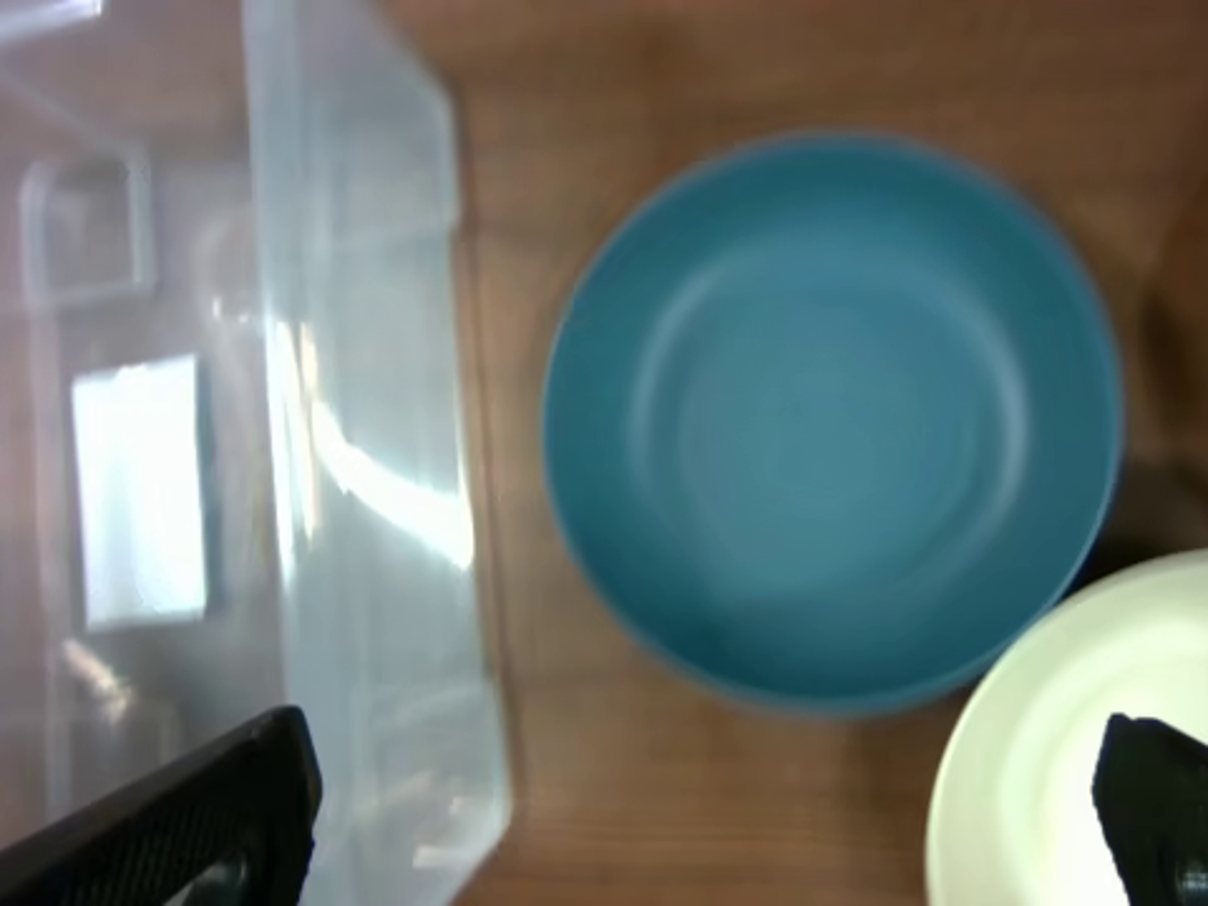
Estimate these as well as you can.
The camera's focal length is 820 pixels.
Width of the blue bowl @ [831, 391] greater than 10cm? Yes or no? Yes
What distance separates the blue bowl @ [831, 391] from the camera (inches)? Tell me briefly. The blue bowl @ [831, 391] appears at a camera distance of 13.0in.
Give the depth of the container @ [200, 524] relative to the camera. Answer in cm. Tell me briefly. From the viewpoint of this photo, the container @ [200, 524] is 38.6cm away.
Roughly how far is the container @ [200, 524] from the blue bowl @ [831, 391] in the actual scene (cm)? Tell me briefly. The container @ [200, 524] and the blue bowl @ [831, 391] sit about 30.4cm from each other.
